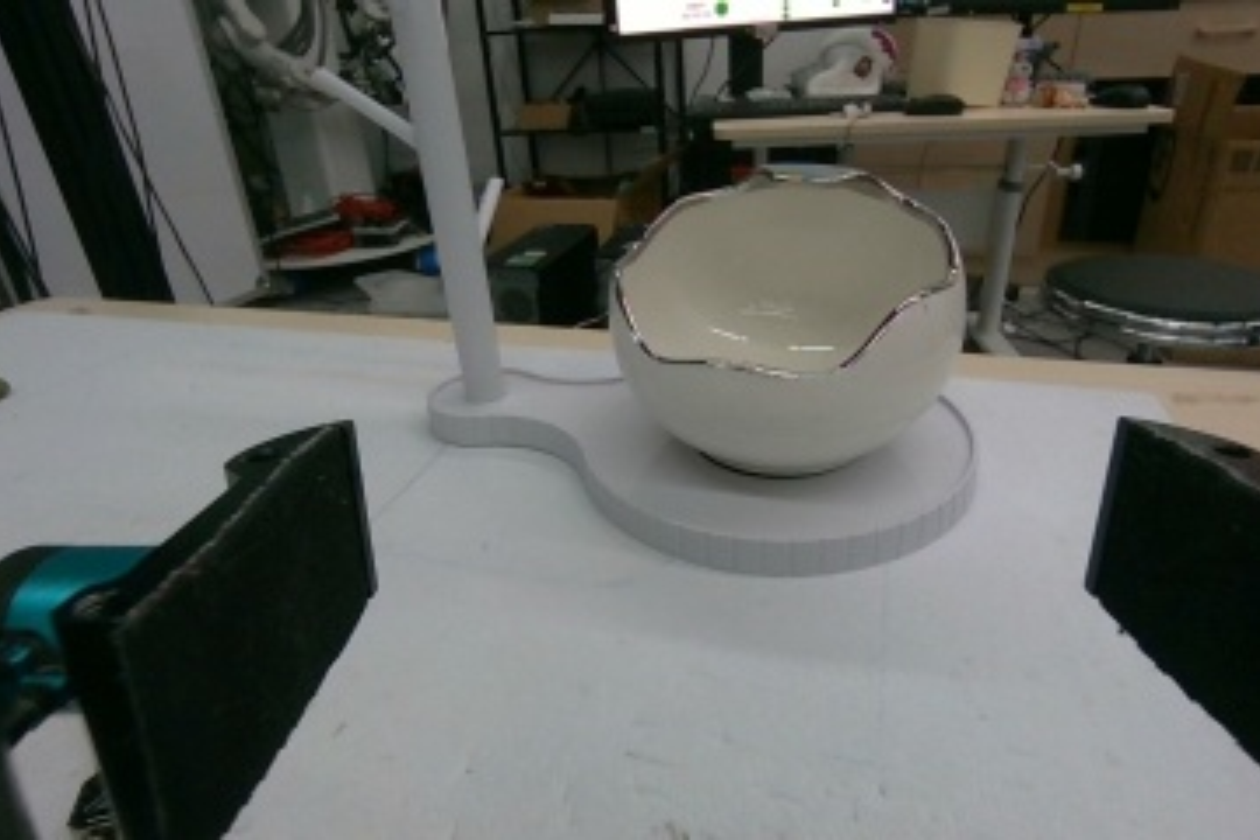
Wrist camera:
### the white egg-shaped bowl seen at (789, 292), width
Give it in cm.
~13 centimeters.

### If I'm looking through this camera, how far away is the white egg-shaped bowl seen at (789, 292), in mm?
~339 millimeters.

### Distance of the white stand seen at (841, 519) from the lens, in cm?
~27 centimeters.

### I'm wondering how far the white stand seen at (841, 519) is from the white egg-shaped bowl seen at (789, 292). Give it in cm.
~12 centimeters.

